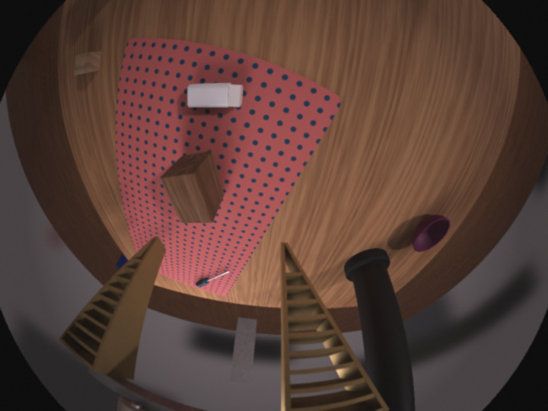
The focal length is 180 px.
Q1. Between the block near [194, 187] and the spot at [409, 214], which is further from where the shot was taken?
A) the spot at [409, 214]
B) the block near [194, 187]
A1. A)

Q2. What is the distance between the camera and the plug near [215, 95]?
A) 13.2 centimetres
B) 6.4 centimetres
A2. A)

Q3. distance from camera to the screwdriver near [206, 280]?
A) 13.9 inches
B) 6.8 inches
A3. A)

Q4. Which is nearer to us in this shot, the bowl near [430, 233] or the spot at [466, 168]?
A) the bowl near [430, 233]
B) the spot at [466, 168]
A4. B)

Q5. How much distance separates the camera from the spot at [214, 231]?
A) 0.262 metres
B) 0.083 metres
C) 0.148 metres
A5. A)

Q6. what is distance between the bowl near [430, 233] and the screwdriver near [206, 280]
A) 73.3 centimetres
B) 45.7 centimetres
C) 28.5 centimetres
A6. B)

